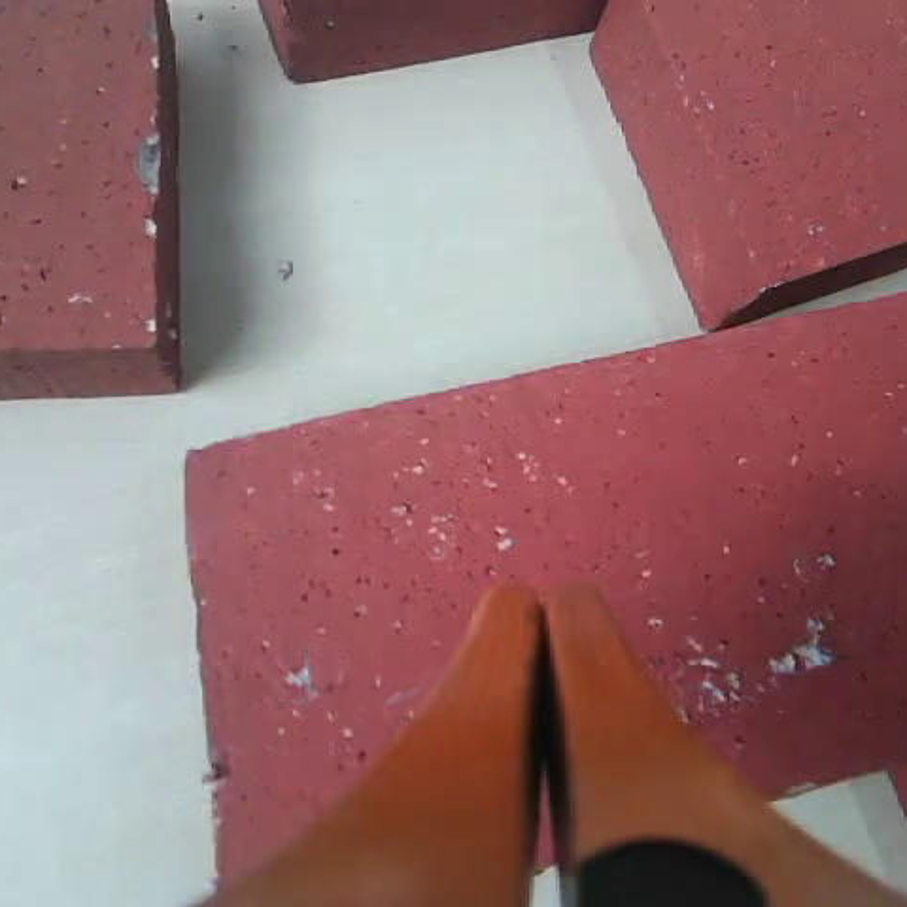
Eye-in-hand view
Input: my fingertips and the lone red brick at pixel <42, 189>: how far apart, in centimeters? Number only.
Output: 20.1
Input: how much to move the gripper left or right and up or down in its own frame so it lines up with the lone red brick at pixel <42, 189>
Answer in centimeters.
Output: left 12.9 / up 4.0
